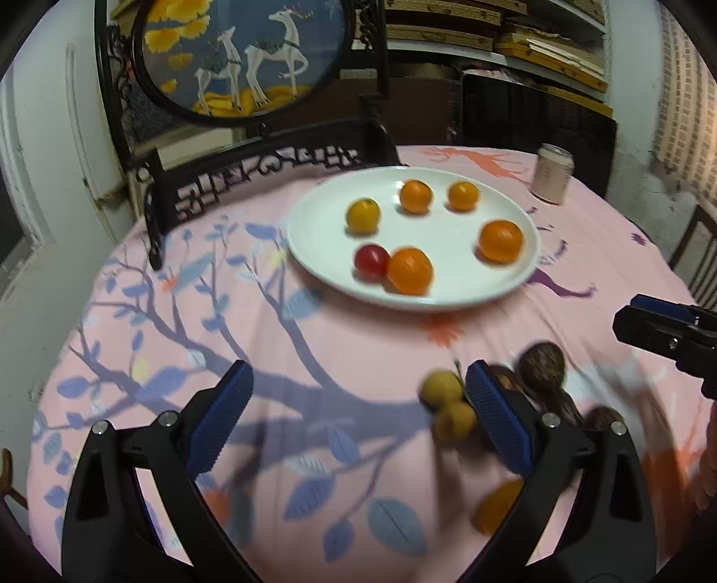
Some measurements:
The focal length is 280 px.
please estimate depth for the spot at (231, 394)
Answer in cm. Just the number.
8.9

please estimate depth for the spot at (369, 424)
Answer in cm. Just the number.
15.1

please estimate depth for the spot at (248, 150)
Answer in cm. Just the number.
32.4

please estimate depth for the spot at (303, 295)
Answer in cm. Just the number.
22.8

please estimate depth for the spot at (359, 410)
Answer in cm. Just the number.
15.7

